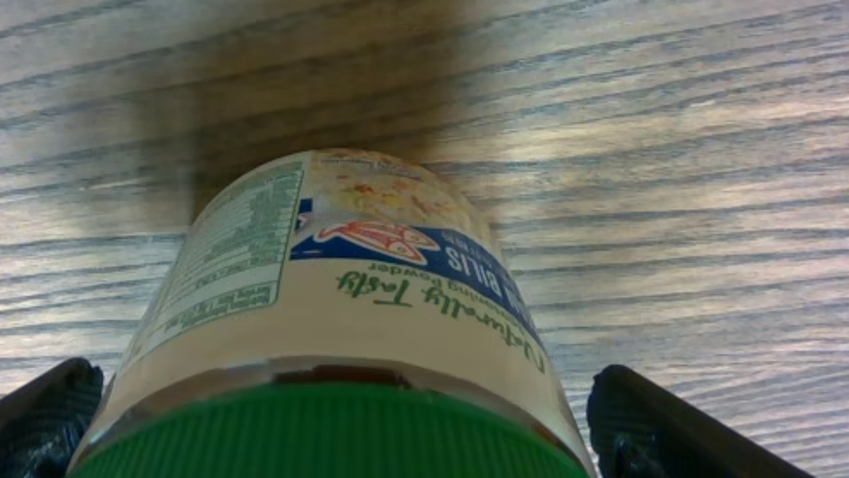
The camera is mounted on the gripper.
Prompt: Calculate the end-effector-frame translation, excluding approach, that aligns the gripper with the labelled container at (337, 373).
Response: In the plane at right angles to the fingers, the tool must move to align with the labelled container at (337, 373) by 2 millimetres left and 28 millimetres up.

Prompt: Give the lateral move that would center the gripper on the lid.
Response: Measured sideways from the fingers, the position of the lid is 7 millimetres left.

